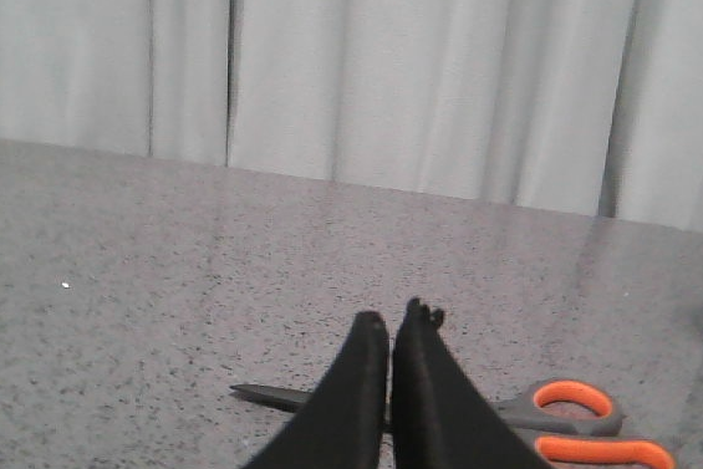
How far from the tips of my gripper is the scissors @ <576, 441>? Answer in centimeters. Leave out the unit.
19.9

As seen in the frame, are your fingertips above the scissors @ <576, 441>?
yes

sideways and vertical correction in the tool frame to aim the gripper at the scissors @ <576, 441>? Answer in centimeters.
right by 8.4 and down by 13.4

